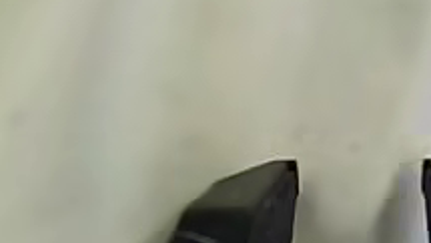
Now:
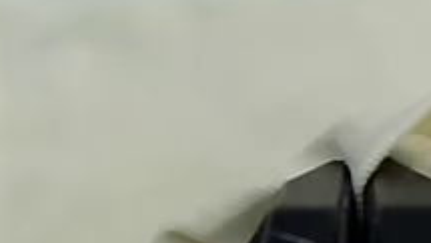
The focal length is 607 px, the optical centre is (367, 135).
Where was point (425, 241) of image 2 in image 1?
on the gripper
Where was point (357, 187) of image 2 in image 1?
on the gripper
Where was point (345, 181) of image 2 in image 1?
on the gripper
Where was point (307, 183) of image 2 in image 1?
on the gripper
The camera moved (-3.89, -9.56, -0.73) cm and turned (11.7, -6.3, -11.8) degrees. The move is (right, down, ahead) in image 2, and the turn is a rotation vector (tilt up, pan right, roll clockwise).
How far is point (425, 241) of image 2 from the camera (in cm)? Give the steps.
Same point in image 1: it moves with the camera, so can't triangulate
Depth ≈ 7.3 cm
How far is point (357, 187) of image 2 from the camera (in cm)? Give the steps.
Same point in image 1: it moves with the camera, so can't triangulate
Depth ≈ 8.7 cm
